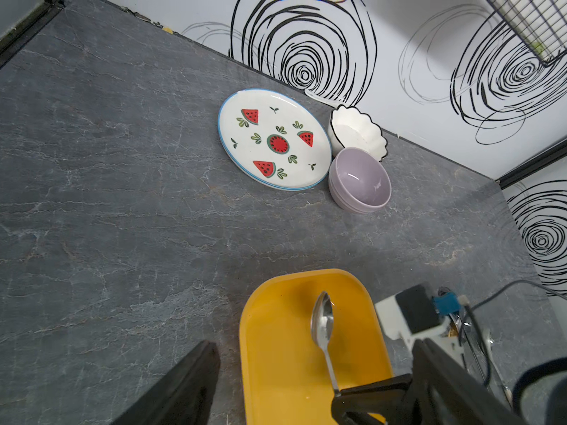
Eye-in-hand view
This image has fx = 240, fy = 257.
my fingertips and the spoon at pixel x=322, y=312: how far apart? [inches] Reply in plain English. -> I'd put it at 6.5 inches.
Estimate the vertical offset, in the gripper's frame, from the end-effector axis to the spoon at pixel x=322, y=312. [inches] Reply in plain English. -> The gripper should go 4.4 inches down.
